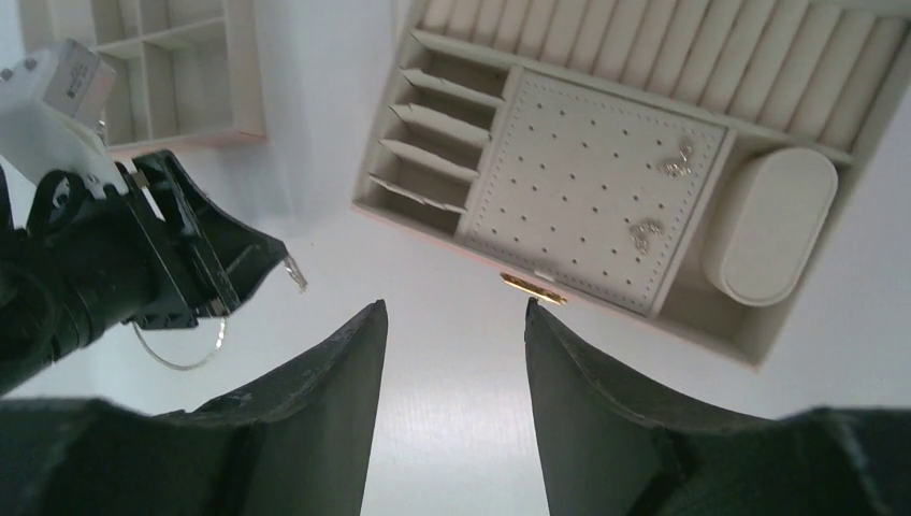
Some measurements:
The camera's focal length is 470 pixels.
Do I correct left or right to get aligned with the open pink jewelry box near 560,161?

right

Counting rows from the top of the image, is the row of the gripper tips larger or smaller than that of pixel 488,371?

smaller

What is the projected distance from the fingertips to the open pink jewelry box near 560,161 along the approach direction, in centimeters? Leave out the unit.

10.5

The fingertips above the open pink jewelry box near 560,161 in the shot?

no

